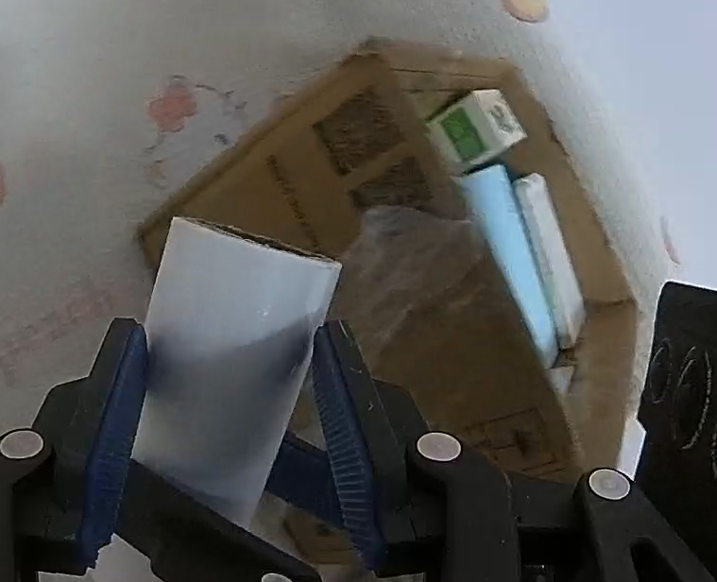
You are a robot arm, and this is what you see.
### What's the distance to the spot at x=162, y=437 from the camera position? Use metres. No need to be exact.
The depth is 0.12 metres.

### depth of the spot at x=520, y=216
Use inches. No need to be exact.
The camera is 17 inches from the spot at x=520, y=216.

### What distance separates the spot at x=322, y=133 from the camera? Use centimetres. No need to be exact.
25 centimetres from the camera.

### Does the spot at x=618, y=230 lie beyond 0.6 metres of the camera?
nope

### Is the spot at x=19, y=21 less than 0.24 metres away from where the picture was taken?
nope

